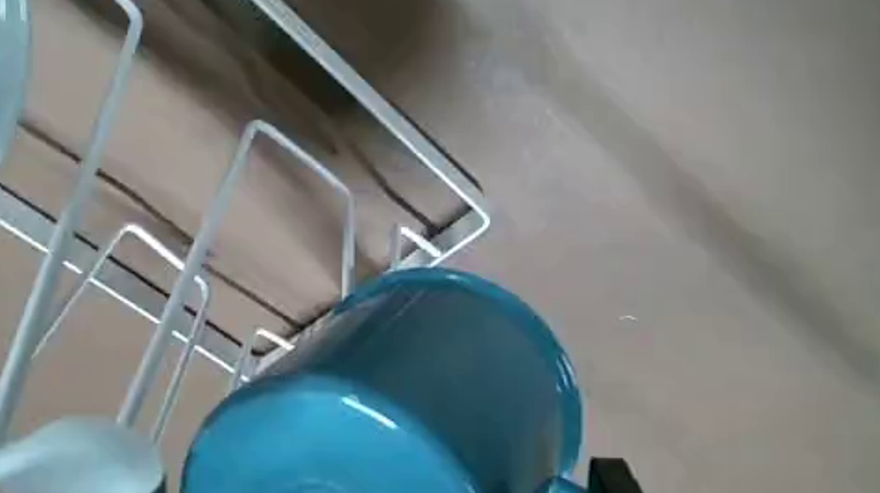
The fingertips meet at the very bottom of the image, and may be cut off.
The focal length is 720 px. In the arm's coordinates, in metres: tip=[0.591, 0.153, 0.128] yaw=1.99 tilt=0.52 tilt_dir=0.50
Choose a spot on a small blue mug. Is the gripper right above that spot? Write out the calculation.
Small blue mug: at (379, 477)
Spot straight below the gripper: (381, 469)
Gap right in the image ≈ 0.001 m
Gap up in the image ≈ 0.027 m
Image right, in the arm's axes = (cos(yaw), sin(yaw)) = (cos(1.99), sin(1.99)) = (-0.407, 0.913)
Image up, in the arm's axes = (-sin(yaw), cos(yaw)) = (-0.913, -0.407)
Move = gap right × image right + gap up × image up = 0.001 × (-0.407, 0.913) + 0.027 × (-0.913, -0.407) = (-0.025, -0.010) m
New position = tip + move = (0.591, 0.153) + (-0.025, -0.010) = (0.566, 0.143) m
Length of the move = √((-0.025)² + (-0.010)²) = 0.027 m
Lined up (within 0.02 m)? 0.027 ≥ 0.02, so no
